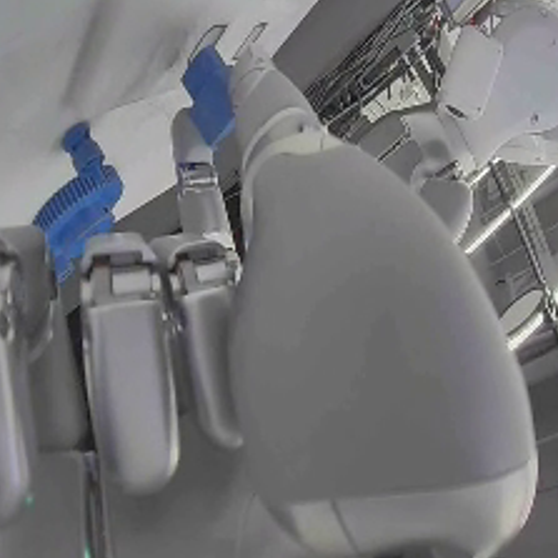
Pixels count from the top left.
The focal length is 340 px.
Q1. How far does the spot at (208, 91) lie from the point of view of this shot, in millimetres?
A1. About 121mm.

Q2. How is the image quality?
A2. Low resolution and slightly soft, with muted colours.

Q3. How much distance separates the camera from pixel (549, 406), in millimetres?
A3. It's about 2484mm away.

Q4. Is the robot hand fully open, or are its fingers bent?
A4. The fingers look at least partly bent, with the thumb and a finger close together near a blue piece.

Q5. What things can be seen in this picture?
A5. A grey robot hand with jointed fingers, blue plastic parts, a pale surface, and white machinery and metal racks in the background.

